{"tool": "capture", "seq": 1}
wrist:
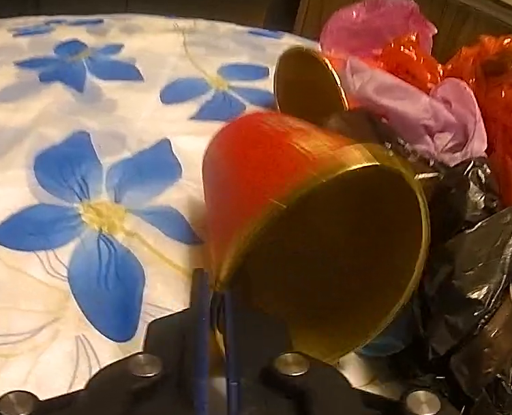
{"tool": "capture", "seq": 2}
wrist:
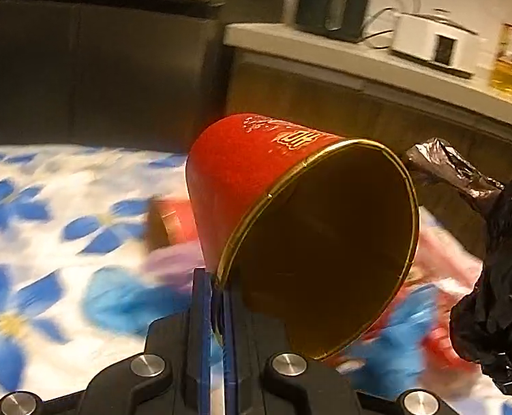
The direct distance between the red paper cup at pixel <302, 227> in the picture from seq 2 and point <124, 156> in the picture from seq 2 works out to 429 millimeters.
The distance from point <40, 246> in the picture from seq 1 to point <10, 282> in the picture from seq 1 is 21 millimeters.
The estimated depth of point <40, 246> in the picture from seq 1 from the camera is 147 millimeters.
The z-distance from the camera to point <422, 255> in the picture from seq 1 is 123 millimeters.
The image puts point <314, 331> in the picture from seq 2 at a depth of 144 millimeters.
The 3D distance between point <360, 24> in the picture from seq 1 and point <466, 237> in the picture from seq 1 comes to 280 millimeters.
